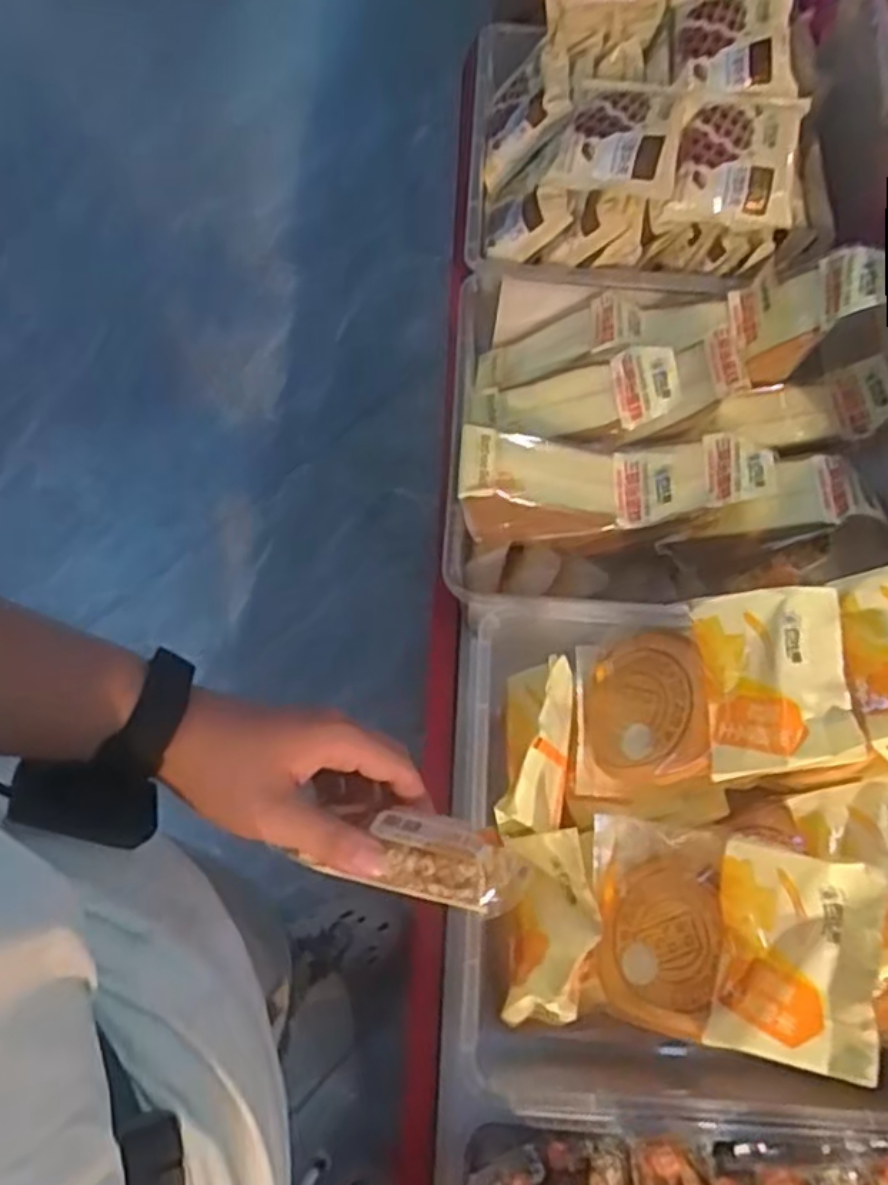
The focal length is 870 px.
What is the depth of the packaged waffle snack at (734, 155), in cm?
70.3
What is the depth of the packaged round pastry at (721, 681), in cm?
54.4
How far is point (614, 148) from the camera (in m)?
0.686
